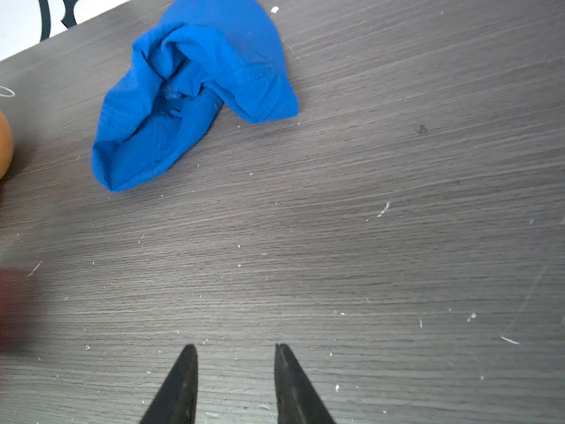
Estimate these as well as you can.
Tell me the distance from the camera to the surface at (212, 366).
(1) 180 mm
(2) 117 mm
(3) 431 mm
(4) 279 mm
1
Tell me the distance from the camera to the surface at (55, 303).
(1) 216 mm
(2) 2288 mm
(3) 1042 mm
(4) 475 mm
1
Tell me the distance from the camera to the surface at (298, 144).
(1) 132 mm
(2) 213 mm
2
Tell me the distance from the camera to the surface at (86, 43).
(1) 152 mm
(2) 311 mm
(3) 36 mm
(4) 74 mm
2
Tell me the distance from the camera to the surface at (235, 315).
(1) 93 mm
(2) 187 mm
2
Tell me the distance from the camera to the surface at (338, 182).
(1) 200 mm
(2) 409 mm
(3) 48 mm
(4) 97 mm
1
